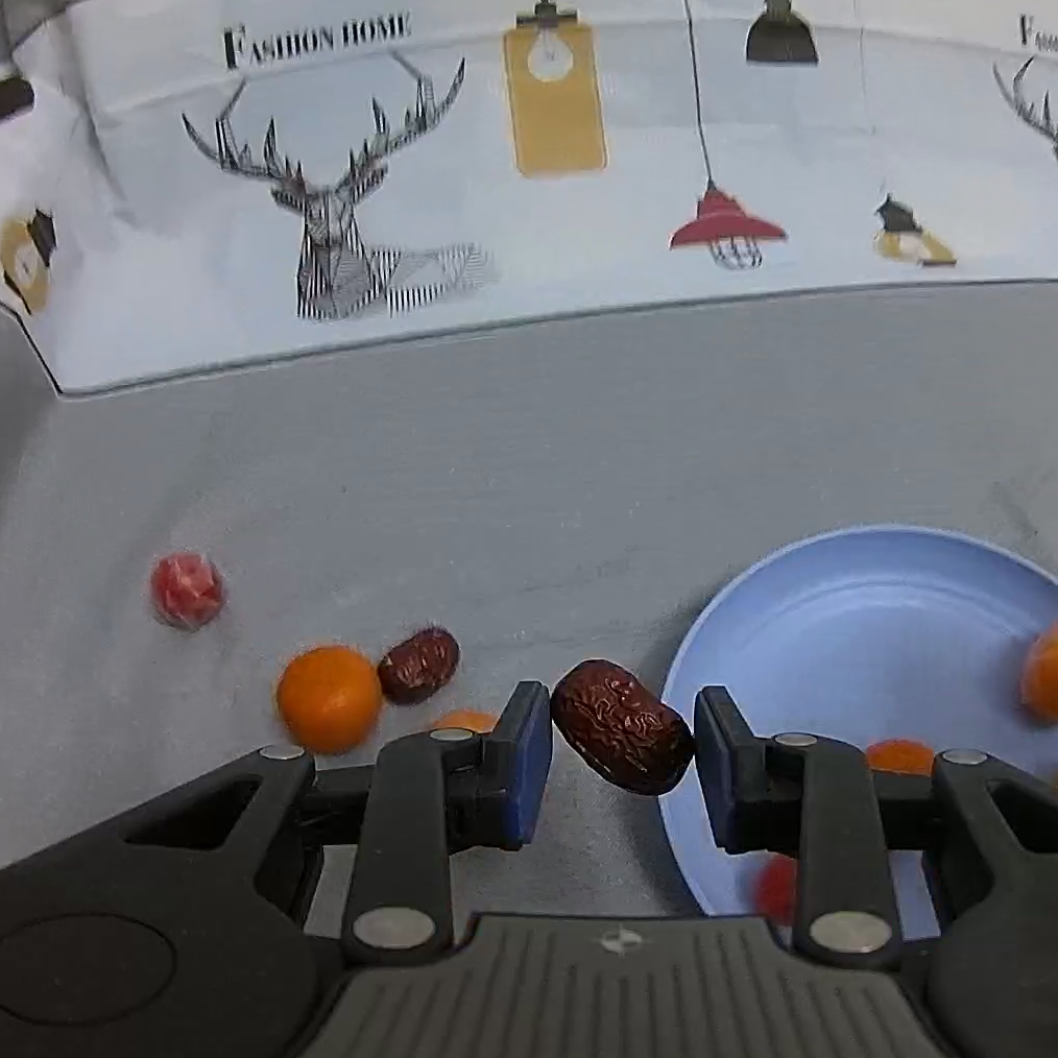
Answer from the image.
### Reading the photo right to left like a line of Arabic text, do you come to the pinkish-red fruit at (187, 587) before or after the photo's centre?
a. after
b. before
a

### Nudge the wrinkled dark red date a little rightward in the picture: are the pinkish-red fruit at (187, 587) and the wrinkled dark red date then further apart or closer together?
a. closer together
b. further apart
b

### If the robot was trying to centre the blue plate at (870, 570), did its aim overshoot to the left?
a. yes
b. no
a

